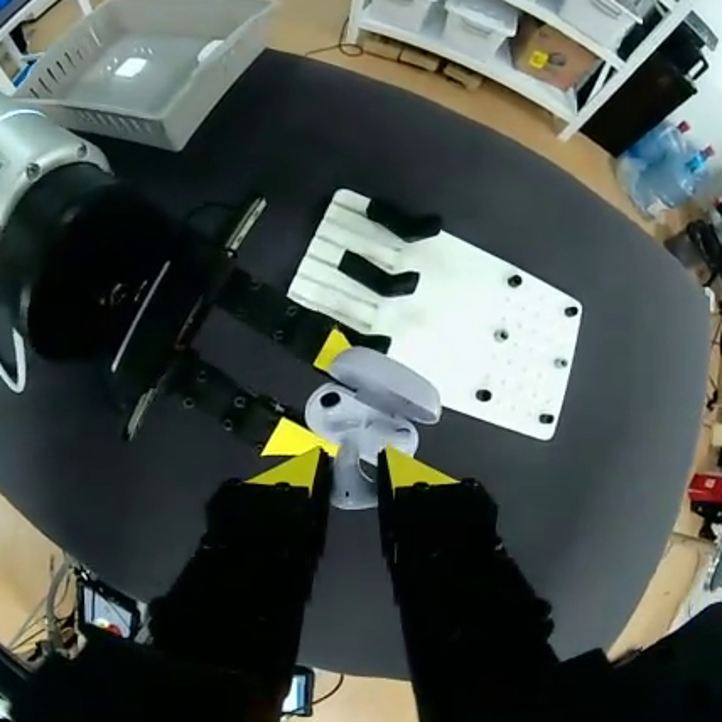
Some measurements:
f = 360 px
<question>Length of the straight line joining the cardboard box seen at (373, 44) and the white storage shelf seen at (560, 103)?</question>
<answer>About 36.7 inches apart.</answer>
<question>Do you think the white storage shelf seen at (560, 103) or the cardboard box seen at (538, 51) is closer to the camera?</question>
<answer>It's the cardboard box.</answer>
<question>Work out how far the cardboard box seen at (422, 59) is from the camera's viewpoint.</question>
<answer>52.0 inches, roughly.</answer>
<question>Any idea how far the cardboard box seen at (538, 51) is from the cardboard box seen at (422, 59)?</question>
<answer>Around 21.7 inches.</answer>
